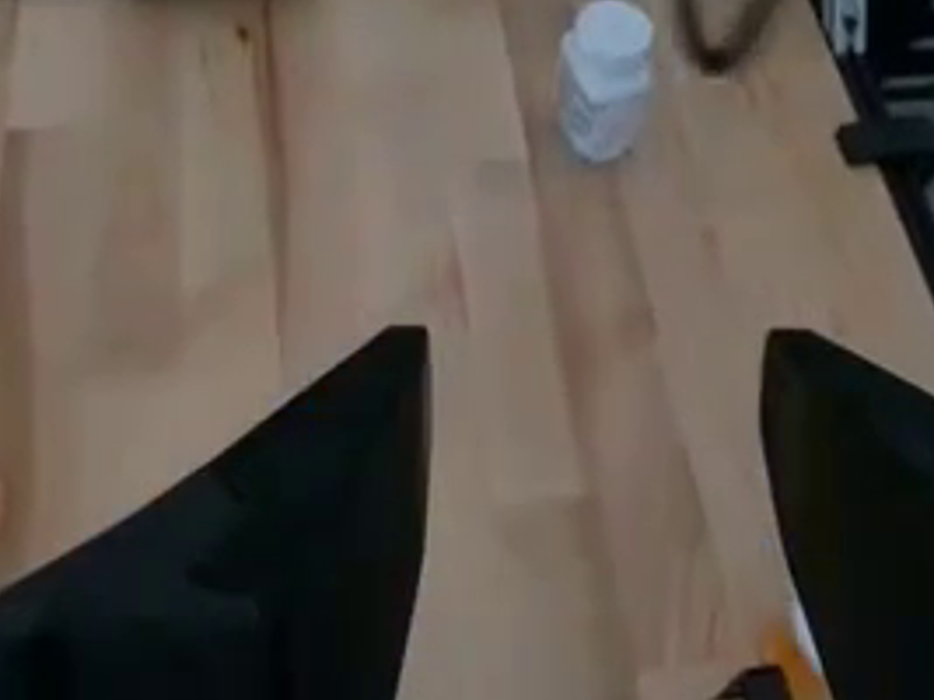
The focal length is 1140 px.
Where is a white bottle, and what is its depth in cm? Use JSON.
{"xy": [610, 40], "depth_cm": 57.0}
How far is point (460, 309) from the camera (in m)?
0.57
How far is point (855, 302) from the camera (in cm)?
59.6
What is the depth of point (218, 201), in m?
0.60
